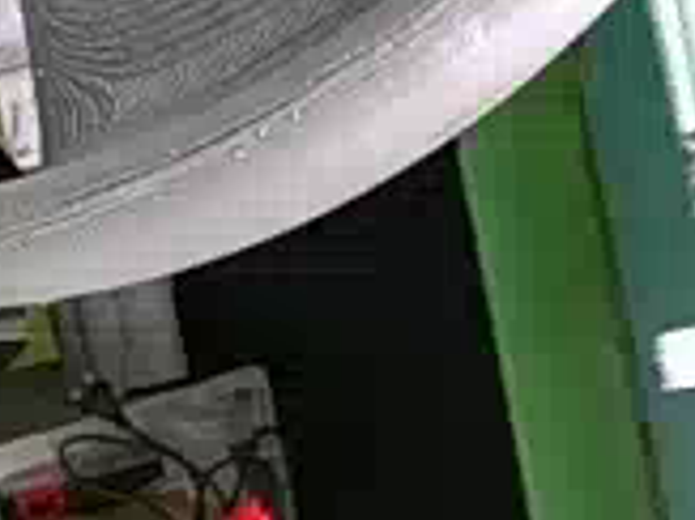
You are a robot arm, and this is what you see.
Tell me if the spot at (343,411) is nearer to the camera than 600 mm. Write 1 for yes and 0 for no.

0

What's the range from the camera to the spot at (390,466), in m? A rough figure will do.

1.28 m.

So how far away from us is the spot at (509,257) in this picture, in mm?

Roughly 441 mm from the viewpoint.

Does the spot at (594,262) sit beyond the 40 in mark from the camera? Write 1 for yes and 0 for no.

0

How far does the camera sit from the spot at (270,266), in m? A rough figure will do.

1.33 m or so.

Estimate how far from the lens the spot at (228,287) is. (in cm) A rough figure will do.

134 cm or so.

